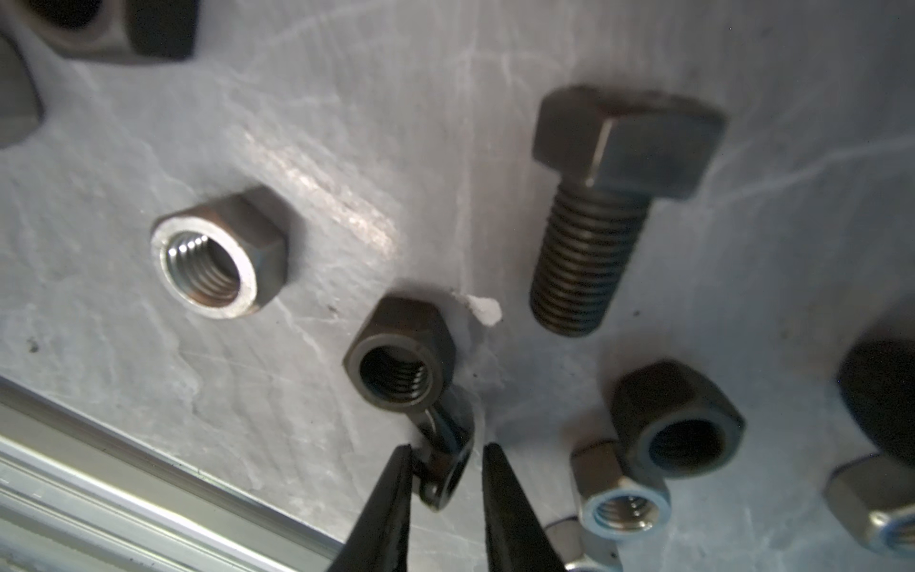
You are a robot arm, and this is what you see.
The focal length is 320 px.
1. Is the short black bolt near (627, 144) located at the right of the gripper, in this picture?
Yes
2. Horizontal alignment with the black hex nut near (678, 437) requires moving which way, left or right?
Right
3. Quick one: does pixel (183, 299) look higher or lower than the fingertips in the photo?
Higher
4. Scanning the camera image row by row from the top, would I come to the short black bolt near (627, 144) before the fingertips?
Yes
